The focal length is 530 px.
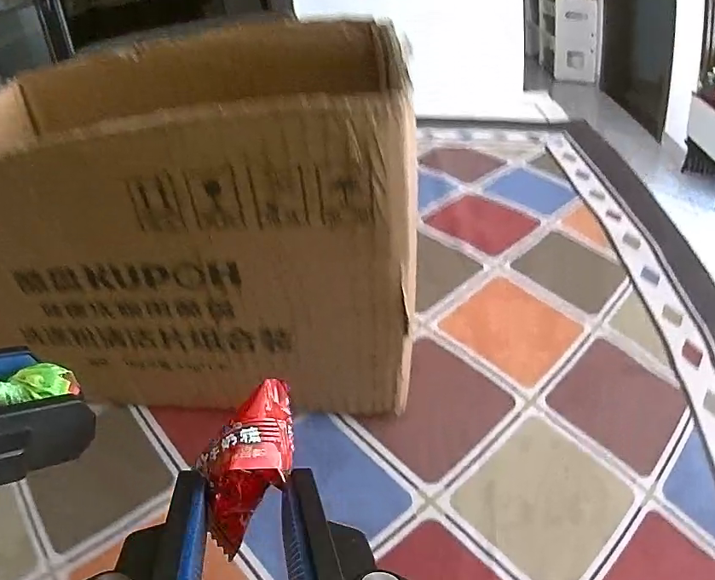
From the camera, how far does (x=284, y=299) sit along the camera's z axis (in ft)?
0.630

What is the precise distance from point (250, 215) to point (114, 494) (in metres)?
0.143

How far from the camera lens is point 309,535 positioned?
0.084m

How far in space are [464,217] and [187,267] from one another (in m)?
0.244

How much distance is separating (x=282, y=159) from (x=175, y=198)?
0.129 ft

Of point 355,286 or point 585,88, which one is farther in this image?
point 585,88

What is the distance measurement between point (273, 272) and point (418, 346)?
0.117 metres

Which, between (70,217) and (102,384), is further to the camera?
(102,384)

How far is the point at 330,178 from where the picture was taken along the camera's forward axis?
0.160m

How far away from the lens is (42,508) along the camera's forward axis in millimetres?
197

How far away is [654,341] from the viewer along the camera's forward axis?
10.76 inches

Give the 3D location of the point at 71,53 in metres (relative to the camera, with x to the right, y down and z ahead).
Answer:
(-0.852, -0.783, 1.361)

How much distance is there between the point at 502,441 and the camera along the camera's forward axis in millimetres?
227

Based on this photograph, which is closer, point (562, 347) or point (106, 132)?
point (106, 132)

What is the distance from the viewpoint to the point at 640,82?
2.675 m

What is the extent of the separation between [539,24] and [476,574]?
3.899m

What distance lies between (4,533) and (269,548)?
0.128m

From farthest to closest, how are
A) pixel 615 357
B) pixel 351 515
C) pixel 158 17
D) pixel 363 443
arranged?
pixel 158 17, pixel 615 357, pixel 363 443, pixel 351 515

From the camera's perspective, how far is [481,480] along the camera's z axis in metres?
0.212

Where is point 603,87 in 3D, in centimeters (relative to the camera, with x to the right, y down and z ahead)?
(169.4, -135.2, 305.5)

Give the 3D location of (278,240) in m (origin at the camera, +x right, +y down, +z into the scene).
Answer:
(-0.026, -0.017, 0.175)

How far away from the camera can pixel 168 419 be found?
24.1cm

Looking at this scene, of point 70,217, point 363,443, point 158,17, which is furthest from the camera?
point 158,17
